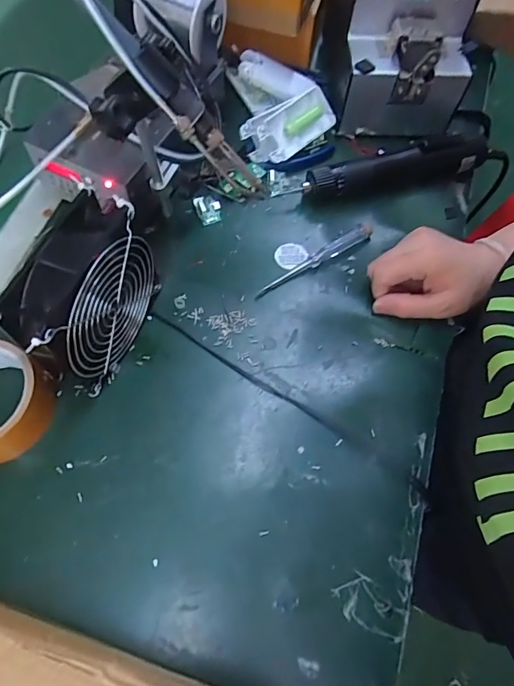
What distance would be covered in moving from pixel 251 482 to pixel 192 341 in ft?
0.442

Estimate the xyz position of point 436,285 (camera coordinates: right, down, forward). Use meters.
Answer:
(0.156, -0.050, 0.403)

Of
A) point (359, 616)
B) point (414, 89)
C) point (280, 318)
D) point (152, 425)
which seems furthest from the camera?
point (414, 89)

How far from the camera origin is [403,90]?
0.480 metres

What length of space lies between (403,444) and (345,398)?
6.0 centimetres

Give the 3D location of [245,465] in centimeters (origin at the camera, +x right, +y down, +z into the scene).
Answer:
(-0.9, 10.0, 37.4)

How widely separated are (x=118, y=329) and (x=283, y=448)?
0.549 ft

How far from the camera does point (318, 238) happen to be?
1.545 feet

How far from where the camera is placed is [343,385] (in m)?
0.406

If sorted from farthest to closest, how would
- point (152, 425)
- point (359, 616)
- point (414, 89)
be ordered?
point (414, 89)
point (152, 425)
point (359, 616)

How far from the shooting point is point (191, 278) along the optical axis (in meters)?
0.443

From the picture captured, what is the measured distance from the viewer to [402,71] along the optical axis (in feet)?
1.521

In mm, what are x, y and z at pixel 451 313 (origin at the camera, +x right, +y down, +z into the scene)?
(172, -27, 409)

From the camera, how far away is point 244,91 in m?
0.538

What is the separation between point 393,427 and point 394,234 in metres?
0.205

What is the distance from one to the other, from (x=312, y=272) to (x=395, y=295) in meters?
0.083

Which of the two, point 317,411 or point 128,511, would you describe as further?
point 317,411

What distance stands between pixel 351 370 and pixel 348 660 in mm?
216

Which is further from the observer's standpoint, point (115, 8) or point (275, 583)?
point (115, 8)

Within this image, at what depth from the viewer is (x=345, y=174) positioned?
470 mm

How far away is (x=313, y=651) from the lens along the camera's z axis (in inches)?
12.58

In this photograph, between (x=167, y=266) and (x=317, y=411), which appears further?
(x=167, y=266)

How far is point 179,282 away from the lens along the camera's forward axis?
0.440 meters
